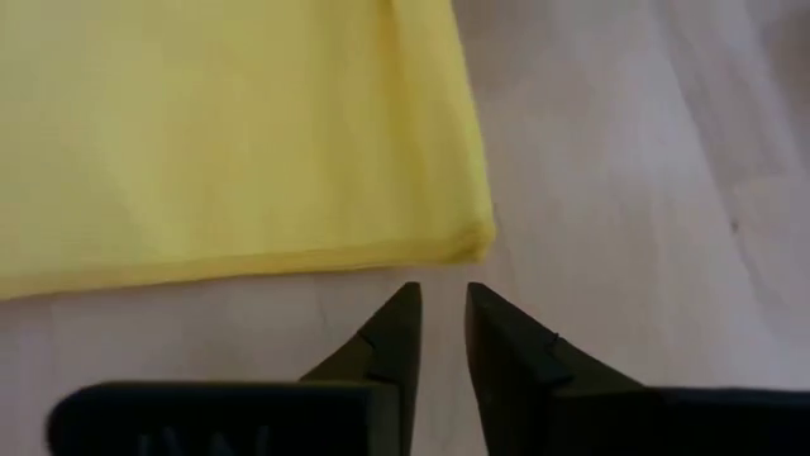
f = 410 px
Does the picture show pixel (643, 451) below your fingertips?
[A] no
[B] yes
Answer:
B
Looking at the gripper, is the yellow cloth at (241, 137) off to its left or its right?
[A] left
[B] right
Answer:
A
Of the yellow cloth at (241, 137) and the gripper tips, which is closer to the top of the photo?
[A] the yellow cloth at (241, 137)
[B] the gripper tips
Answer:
A
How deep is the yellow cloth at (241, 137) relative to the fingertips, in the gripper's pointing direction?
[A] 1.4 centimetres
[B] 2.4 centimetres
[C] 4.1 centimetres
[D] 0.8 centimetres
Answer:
C
